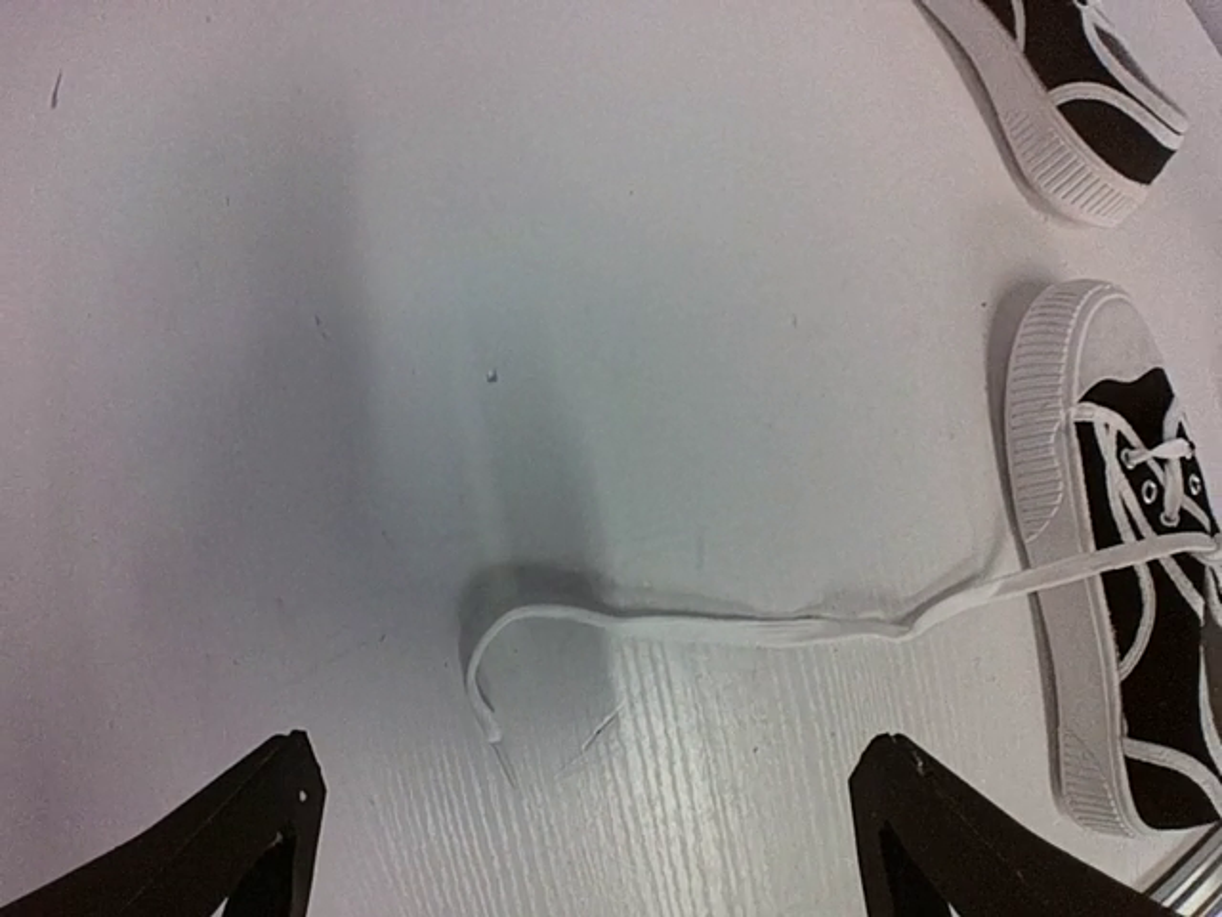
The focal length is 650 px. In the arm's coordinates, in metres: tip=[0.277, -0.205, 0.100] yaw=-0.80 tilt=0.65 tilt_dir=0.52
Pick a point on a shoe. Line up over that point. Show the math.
Shoe: at (1093, 132)
Spot straight below the gripper: (536, 674)
Gap right in the picture ~ 0.237 m
Gap up in the picture ~ 0.211 m
Picture right, in the arm's axes = (cos(yaw), sin(yaw)) = (cos(-0.80), sin(-0.80)) = (0.697, -0.717)
Picture up, in the arm's axes = (-sin(yaw), cos(yaw)) = (0.717, 0.697)
Move = gap right * picture right + gap up * picture up = 0.237 * (0.697, -0.717) + 0.211 * (0.717, 0.697) = (0.316, -0.023) m
Target = tip + move = (0.277, -0.205) + (0.316, -0.023) = (0.593, -0.228) m
Distance to move = sqrt(0.316**2 + (-0.023)**2) = 0.317 m
Already lined up (within 0.02 m)? 0.317 >= 0.02, so no
